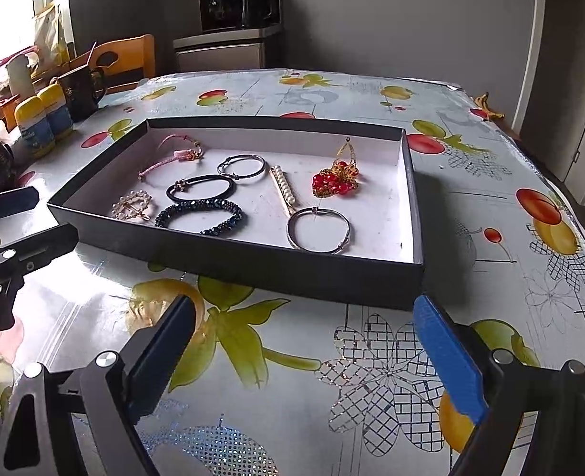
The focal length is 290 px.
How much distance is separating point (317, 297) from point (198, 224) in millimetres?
111

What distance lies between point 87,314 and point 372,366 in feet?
0.611

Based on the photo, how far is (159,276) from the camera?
189 mm

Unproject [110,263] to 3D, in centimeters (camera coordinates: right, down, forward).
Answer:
(-14.2, 2.2, 19.7)

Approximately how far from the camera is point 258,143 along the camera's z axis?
0.293 m

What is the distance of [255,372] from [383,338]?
71 millimetres

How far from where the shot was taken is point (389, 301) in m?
0.158

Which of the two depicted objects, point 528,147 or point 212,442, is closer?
point 212,442

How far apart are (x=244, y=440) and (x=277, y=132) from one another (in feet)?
0.860

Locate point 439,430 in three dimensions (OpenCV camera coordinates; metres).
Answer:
(0.071, 0.097, 0.109)

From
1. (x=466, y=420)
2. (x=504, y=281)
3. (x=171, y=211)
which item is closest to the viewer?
(x=466, y=420)

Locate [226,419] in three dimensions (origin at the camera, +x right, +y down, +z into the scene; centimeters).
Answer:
(-3.3, 9.0, 12.2)

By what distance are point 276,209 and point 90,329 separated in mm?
166

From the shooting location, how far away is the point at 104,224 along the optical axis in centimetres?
17.7

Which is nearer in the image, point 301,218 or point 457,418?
point 457,418

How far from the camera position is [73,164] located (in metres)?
0.328

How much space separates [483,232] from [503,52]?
1.462 m

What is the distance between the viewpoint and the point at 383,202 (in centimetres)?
23.1

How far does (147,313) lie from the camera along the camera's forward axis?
6.57 inches

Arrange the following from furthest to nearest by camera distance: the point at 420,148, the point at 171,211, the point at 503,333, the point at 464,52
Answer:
the point at 464,52
the point at 420,148
the point at 171,211
the point at 503,333

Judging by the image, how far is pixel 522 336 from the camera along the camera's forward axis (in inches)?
5.34

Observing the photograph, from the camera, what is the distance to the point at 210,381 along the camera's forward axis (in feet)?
0.449

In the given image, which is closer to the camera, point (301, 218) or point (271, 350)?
point (271, 350)
